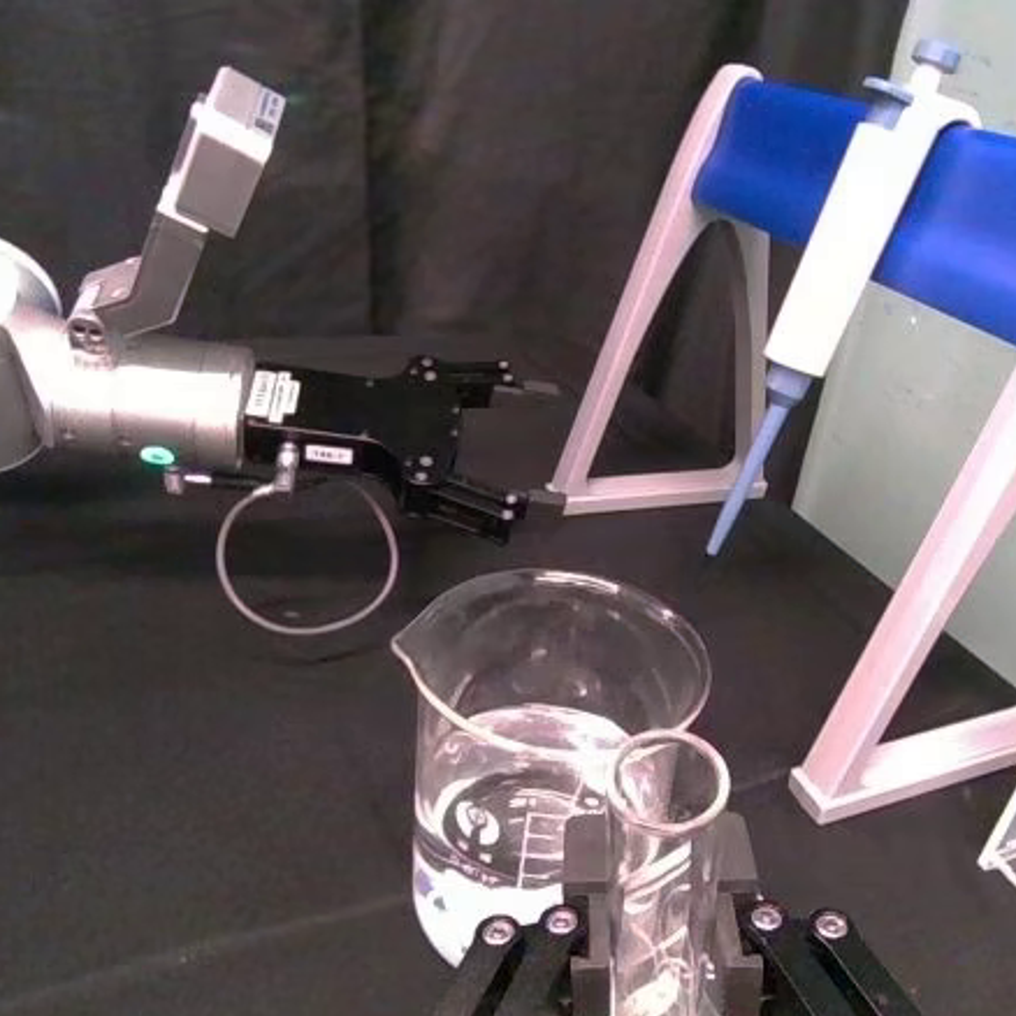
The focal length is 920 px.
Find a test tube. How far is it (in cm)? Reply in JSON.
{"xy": [650, 868], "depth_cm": 13.9}
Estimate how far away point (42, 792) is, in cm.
35.9
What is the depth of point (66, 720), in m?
0.393
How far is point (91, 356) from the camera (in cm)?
37.6
